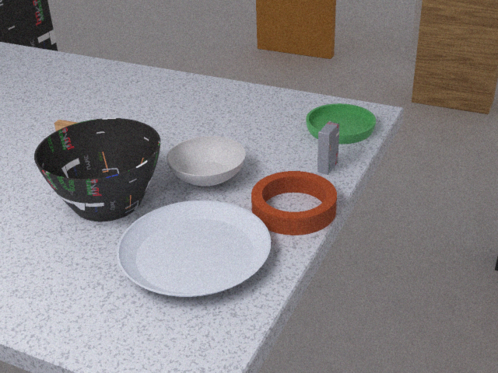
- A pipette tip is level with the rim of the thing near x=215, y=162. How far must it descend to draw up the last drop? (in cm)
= 2.8
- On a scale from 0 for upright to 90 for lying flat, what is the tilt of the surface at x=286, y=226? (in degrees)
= 0
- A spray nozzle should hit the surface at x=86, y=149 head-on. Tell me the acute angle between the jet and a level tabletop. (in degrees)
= 22
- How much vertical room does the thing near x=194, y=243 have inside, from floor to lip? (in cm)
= 1.4
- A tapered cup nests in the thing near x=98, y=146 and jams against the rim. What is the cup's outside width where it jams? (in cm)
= 14.2
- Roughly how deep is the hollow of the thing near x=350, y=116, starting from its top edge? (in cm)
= 1.2
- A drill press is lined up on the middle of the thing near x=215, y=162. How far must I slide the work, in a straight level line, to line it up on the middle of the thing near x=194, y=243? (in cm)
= 16.2
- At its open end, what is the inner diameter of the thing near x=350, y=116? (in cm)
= 9.2
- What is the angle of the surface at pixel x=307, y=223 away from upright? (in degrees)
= 0
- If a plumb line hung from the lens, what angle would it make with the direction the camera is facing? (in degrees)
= 57
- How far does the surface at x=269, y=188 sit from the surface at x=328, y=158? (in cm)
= 9.4
